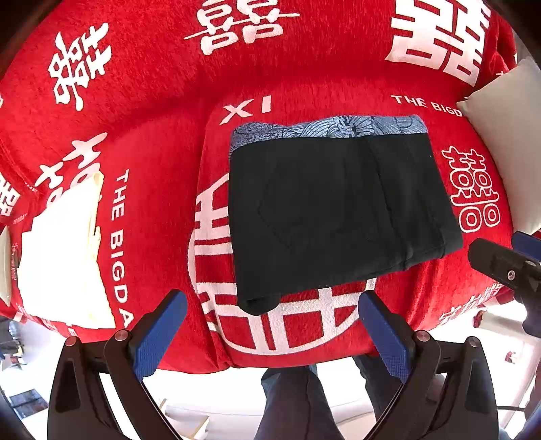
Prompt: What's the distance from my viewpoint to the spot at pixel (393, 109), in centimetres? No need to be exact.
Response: Maybe 31 centimetres.

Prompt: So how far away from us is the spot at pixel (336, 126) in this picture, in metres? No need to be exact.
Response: Maybe 0.22 metres.

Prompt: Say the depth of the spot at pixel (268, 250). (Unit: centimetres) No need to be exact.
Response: 21 centimetres or so.

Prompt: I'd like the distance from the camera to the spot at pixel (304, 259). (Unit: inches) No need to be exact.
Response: Depth: 8 inches.

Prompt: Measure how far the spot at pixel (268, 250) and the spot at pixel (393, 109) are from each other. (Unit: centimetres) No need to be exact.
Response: Straight line: 38 centimetres.

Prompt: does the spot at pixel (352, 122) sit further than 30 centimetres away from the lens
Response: No.

